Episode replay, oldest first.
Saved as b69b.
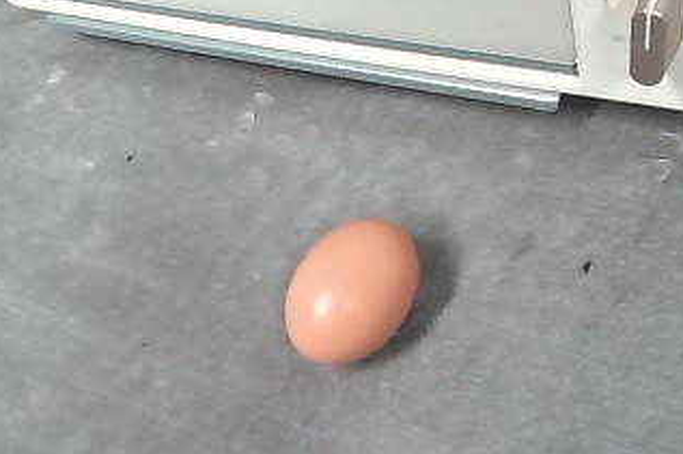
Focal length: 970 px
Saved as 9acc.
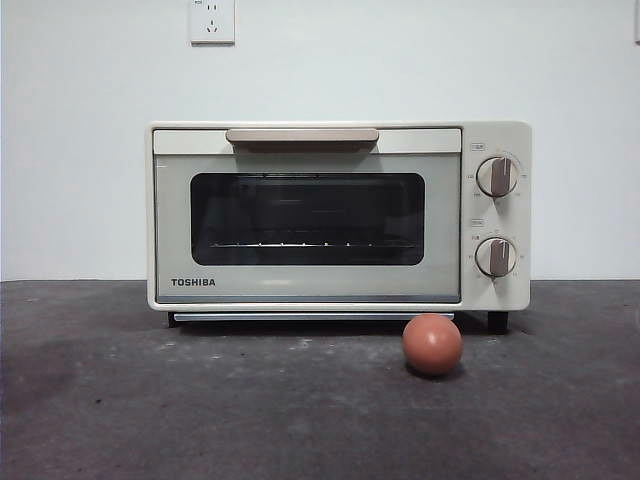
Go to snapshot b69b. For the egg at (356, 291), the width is 0.04m.
